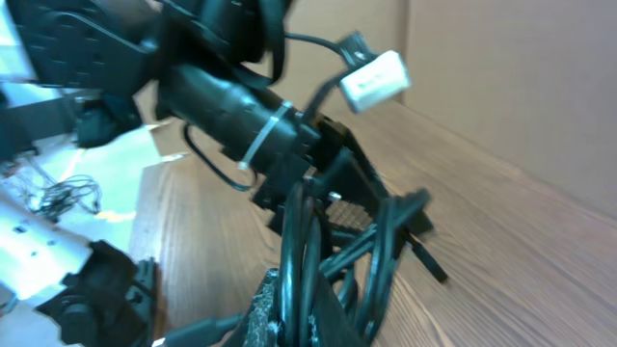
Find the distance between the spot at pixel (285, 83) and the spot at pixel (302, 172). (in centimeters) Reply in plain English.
Somewhere around 74.8cm.
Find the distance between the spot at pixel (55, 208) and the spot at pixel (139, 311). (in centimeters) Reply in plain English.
Somewhere around 247.8cm.
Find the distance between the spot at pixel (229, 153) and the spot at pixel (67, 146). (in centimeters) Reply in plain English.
Somewhere around 389.2cm.
